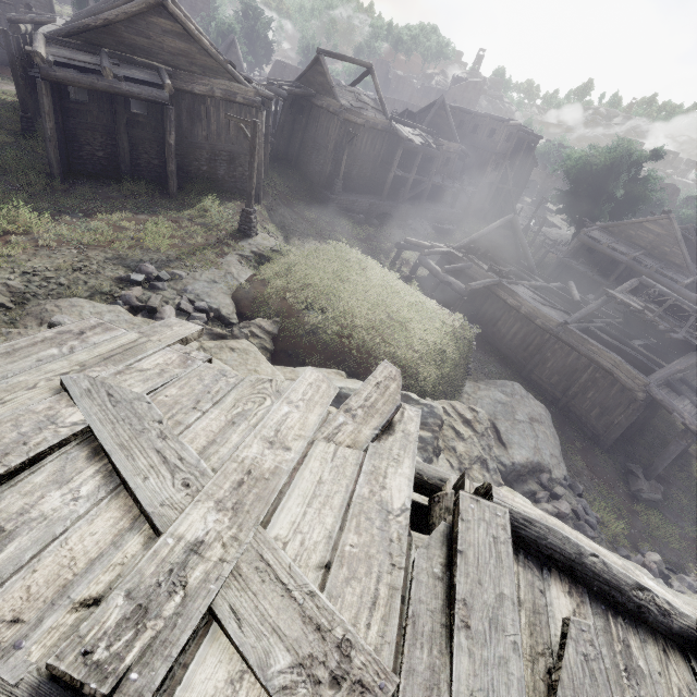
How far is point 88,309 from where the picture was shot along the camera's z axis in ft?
31.7

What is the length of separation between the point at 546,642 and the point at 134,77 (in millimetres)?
23336

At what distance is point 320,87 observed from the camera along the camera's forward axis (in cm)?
2845

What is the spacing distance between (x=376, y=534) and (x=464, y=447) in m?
9.82

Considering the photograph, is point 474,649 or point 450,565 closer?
point 474,649

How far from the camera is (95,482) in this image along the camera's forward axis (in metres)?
2.32

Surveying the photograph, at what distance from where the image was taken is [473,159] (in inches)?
1513

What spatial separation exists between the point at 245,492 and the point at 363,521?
89 cm

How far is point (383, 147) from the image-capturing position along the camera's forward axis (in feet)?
99.4

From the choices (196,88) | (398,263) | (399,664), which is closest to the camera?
(399,664)

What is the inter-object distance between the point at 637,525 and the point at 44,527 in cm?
1882

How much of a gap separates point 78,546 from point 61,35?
2192cm

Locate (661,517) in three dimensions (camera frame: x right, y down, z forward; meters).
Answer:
(13.05, 7.06, 14.52)

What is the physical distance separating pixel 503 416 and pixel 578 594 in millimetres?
13122

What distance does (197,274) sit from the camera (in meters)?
13.0

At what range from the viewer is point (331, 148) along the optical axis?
27797mm

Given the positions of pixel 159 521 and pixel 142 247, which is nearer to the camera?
pixel 159 521

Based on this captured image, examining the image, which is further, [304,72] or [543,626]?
[304,72]

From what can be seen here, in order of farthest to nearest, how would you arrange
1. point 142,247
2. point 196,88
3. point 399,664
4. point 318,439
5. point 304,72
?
point 304,72 > point 196,88 > point 142,247 > point 318,439 > point 399,664

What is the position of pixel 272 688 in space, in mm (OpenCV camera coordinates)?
(-355, 1597, 1636)

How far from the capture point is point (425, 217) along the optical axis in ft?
112

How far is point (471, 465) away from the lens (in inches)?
441

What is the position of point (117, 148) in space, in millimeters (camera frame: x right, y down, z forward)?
(-11652, -10062, 17547)
